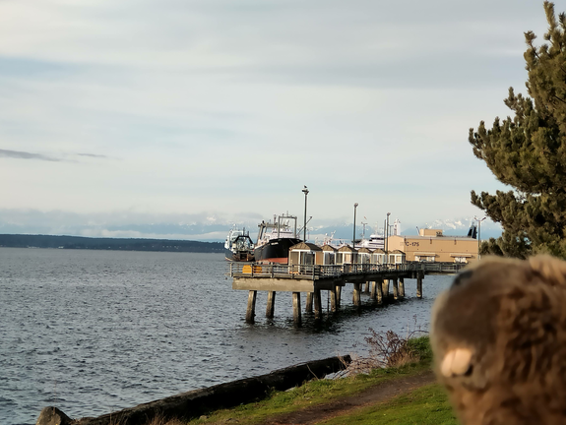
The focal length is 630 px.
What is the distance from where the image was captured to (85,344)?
32261mm

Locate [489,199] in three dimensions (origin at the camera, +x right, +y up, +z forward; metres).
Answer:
(4.59, 0.30, 14.24)

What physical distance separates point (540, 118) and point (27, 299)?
56119 millimetres

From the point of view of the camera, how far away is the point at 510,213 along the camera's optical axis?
42.7ft

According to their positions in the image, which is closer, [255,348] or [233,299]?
[255,348]

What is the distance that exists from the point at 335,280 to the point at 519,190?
107 feet

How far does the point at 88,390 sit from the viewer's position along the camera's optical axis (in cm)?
2150

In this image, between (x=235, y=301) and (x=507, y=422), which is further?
(x=235, y=301)

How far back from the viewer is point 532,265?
7.82 feet

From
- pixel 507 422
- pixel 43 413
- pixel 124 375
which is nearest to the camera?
pixel 507 422

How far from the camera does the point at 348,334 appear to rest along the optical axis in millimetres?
36092

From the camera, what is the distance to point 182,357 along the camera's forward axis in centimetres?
2865

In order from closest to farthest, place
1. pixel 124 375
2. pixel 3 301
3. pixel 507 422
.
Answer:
pixel 507 422, pixel 124 375, pixel 3 301

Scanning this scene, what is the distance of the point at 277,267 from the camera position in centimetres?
4176

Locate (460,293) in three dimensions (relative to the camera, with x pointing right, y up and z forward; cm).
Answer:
(67, -31, 243)

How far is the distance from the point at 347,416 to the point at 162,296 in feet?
188

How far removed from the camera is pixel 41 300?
2296 inches

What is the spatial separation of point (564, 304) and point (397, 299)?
66249 mm

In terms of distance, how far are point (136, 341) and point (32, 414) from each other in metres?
14.7

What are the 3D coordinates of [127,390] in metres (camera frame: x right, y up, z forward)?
(-5.42, -6.18, 21.49)

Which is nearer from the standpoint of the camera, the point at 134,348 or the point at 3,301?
the point at 134,348

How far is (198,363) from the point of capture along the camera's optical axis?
27.1 meters

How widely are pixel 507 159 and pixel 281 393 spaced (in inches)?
313
